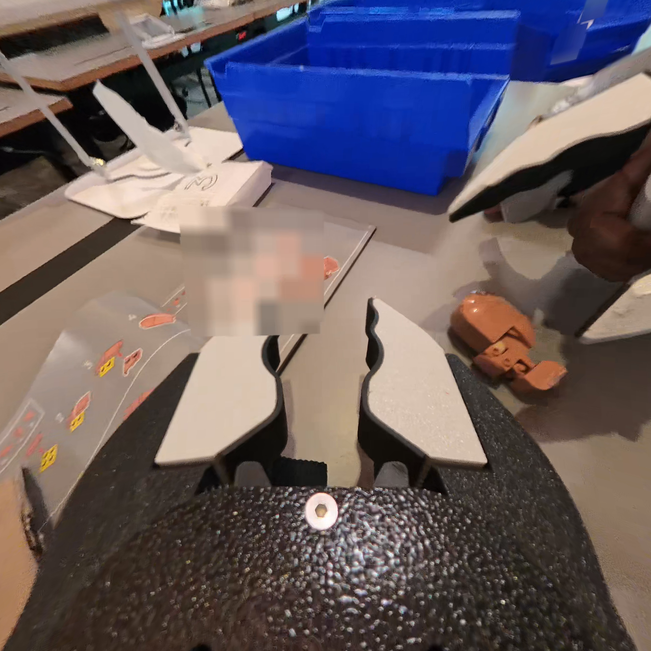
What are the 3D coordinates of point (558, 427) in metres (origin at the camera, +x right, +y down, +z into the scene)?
(0.135, 0.059, 0.158)

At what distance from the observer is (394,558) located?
4.3 cm

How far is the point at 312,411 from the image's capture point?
175 mm

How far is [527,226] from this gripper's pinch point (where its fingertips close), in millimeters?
236

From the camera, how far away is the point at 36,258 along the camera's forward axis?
0.29 metres

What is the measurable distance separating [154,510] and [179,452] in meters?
0.01

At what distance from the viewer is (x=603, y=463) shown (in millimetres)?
146

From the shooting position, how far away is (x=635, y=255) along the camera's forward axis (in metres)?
0.15

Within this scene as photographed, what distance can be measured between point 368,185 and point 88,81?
157.8 centimetres

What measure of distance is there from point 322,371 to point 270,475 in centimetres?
7.0

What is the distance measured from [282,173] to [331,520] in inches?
15.09

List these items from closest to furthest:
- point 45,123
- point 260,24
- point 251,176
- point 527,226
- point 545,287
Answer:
1. point 545,287
2. point 527,226
3. point 251,176
4. point 45,123
5. point 260,24

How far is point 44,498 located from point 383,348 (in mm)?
212

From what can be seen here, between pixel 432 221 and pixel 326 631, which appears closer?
pixel 326 631

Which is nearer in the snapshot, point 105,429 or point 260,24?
point 105,429

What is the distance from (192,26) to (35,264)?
2.07m

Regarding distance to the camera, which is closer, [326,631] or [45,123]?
[326,631]

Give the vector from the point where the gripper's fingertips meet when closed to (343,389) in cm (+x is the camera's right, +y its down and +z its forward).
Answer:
(1.3, 5.4, 3.9)

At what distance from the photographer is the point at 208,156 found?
0.39 meters

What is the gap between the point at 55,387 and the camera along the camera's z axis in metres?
0.18

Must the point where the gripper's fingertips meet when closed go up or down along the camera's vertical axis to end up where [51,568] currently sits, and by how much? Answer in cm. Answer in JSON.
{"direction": "down", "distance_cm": 5.1}

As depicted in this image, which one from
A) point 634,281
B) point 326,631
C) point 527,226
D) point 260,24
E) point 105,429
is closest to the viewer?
point 326,631

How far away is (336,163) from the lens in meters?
0.32

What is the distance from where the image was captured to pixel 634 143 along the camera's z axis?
0.12 m

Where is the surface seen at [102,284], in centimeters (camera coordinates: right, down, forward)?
(-21.2, -3.8, 25.9)

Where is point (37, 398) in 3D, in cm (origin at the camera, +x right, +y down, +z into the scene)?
(-19.2, 4.9, 18.2)

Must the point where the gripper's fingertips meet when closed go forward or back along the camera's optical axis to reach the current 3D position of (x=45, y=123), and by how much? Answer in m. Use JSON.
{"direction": "forward", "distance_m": 0.948}
